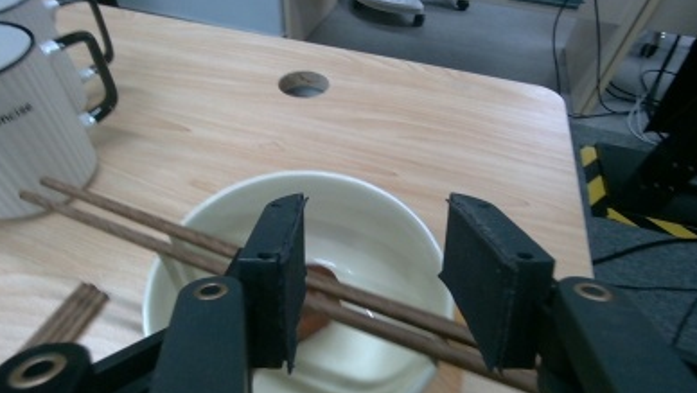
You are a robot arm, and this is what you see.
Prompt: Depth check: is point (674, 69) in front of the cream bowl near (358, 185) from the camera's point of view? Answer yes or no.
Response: No

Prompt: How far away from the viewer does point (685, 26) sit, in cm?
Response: Its depth is about 115.8 cm.

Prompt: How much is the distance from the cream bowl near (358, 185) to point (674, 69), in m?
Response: That's roughly 1.970 m.

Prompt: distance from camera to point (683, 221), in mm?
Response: 1093 mm.

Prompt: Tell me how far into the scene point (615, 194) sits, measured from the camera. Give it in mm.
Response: It's 1132 mm away.

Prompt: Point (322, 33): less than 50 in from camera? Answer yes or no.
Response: No

